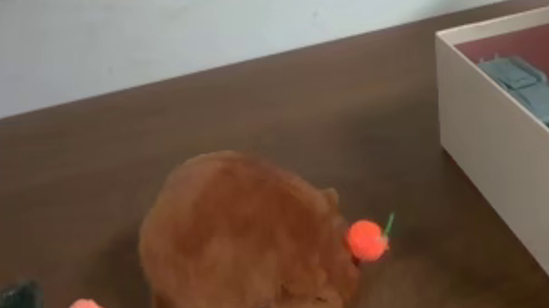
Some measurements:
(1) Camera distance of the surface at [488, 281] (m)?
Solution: 0.320 m
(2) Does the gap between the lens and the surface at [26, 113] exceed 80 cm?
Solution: no
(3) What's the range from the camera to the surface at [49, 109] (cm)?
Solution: 61.2 cm
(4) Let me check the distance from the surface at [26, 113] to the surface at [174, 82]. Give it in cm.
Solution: 15.0 cm
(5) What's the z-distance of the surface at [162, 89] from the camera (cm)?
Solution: 60.3 cm
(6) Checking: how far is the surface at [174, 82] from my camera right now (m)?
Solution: 0.610 m
